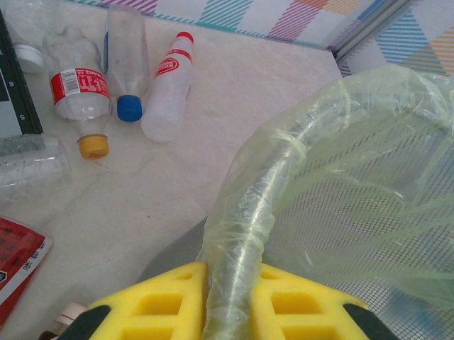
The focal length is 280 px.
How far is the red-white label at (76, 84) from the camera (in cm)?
30.5
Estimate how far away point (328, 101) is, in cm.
10.5
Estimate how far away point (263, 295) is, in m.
0.067
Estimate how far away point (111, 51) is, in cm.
37.2
